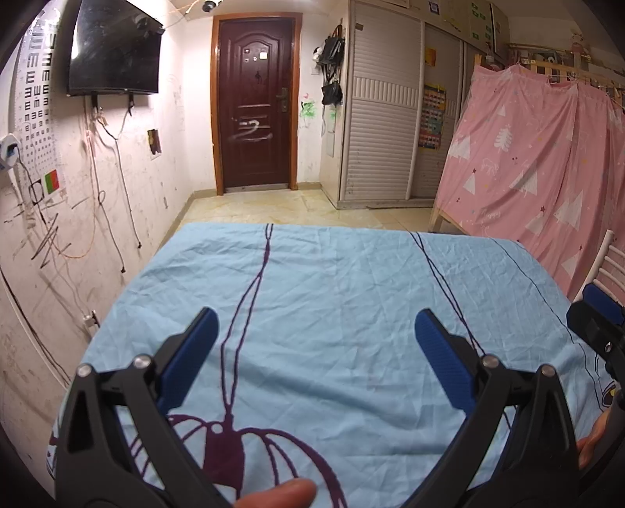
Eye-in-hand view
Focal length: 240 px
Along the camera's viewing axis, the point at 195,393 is 5.0 in out.
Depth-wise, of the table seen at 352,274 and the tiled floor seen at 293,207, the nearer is the table.
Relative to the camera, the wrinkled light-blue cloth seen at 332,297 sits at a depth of 8.7 in.
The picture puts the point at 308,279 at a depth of 9.5 in.
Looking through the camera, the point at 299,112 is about 86.2 in away.
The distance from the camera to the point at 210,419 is 4.4 in.
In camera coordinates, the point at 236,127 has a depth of 85.0 in.
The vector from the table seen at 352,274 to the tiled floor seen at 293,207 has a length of 79.5 in.
